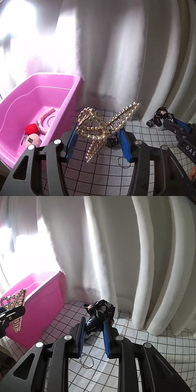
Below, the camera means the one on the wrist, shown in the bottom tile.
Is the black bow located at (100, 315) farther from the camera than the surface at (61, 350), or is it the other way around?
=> The black bow located at (100, 315) is further away.
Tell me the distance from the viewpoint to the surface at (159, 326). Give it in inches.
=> Its depth is about 10.0in.
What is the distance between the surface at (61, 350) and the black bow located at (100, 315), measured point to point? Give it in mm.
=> ~70mm
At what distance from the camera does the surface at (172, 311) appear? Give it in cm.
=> 21.2cm or so.
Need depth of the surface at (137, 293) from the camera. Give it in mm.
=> Somewhere near 270mm.
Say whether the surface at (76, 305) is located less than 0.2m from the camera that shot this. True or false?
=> False
